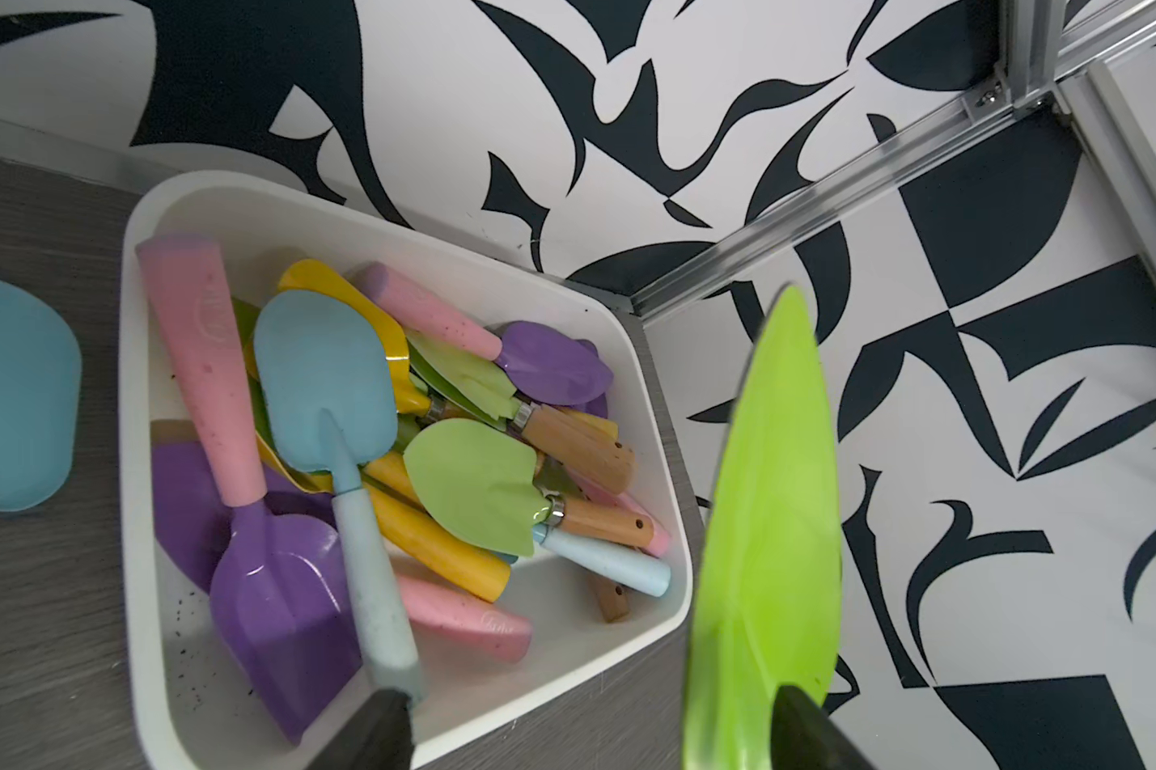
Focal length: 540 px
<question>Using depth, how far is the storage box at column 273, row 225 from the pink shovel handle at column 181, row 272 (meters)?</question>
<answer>I get 0.079 m.</answer>
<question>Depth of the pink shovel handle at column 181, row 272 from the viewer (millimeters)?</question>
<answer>Approximately 196 mm.</answer>
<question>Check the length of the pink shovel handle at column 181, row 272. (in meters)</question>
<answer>Looks like 0.103 m.</answer>
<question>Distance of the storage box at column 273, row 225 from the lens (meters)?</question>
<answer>Around 0.265 m.</answer>
